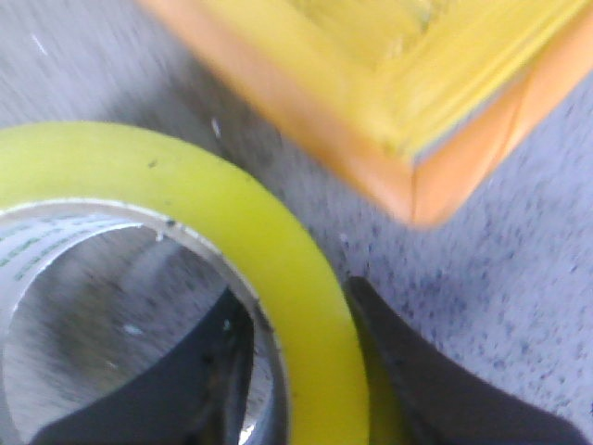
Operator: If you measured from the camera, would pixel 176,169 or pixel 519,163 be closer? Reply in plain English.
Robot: Comparing how far pixel 176,169 and pixel 519,163 are from the camera, the nearer is pixel 176,169.
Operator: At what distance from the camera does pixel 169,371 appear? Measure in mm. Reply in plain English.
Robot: Along the camera's viewing axis, pixel 169,371 is 71 mm out.
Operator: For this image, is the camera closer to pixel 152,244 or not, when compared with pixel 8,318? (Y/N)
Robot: N
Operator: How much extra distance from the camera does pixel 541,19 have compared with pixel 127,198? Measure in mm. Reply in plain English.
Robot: The camera's distance to pixel 541,19 is greater than its distance to pixel 127,198 by 41 mm.
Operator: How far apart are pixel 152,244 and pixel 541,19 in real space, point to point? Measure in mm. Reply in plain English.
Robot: Pixel 541,19 lies at a distance from pixel 152,244 of about 143 mm.
